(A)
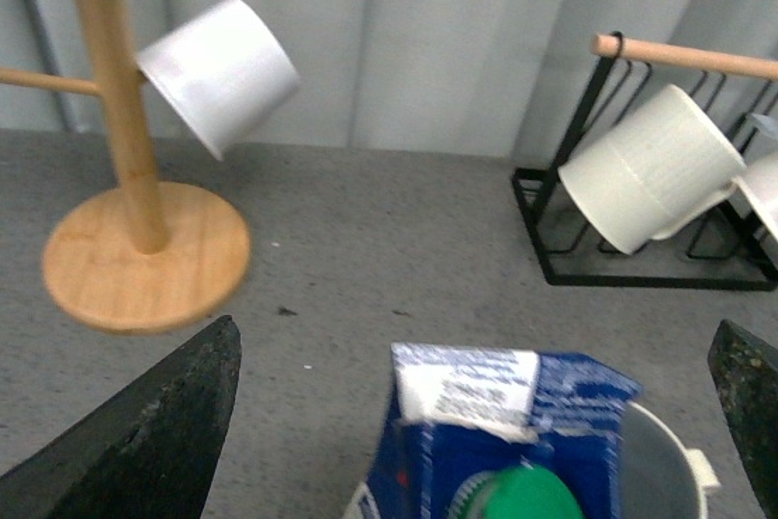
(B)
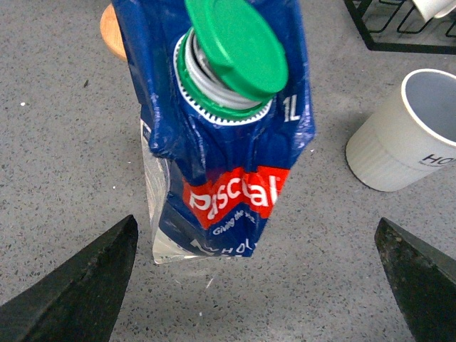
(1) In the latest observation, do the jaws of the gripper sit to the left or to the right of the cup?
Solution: left
